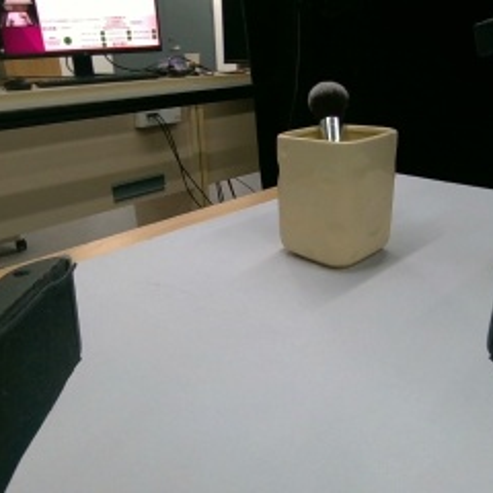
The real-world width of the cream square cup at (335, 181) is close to 4 inches.
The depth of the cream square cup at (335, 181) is 14 inches.
